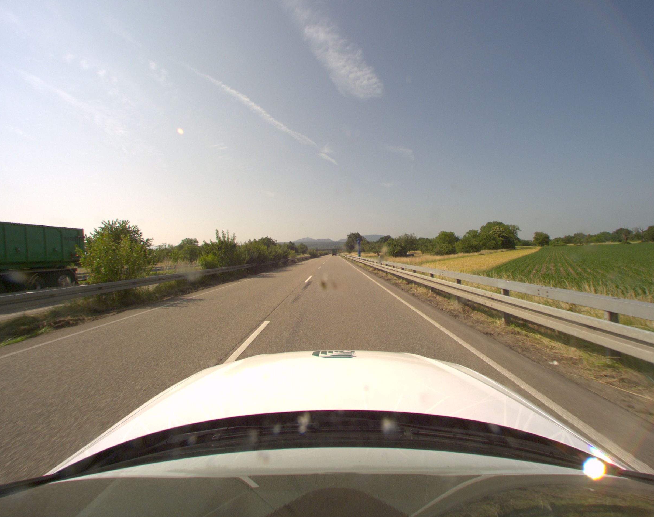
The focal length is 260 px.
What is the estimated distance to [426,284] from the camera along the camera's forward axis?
8777 millimetres

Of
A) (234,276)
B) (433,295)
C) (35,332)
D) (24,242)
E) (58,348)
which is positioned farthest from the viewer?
(234,276)

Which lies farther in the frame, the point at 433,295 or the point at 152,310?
the point at 433,295

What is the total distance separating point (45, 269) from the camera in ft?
42.9

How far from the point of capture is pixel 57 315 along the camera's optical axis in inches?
273

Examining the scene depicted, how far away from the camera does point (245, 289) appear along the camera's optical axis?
37.2ft

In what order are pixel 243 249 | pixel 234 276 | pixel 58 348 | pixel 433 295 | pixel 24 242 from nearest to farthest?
1. pixel 58 348
2. pixel 433 295
3. pixel 24 242
4. pixel 234 276
5. pixel 243 249

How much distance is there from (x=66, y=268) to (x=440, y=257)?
5815 cm

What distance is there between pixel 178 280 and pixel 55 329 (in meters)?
6.54

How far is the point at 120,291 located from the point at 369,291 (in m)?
8.78

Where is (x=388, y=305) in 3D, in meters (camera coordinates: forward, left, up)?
(7.58, -1.80, -1.32)

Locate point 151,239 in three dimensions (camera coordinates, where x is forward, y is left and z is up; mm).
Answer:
(54944, 36502, 3931)

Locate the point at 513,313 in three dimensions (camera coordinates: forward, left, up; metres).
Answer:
(4.51, -3.24, -0.94)

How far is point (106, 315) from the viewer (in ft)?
24.7

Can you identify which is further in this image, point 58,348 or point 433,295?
point 433,295

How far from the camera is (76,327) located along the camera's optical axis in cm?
576

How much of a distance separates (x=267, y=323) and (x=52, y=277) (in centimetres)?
1392

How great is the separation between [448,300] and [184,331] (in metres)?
7.04

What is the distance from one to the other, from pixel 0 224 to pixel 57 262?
2814 millimetres

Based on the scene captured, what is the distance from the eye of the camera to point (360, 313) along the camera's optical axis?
6.57 m

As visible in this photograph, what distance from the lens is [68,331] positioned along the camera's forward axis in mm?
5468

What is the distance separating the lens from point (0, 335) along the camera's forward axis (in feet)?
18.5

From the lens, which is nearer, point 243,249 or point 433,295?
point 433,295
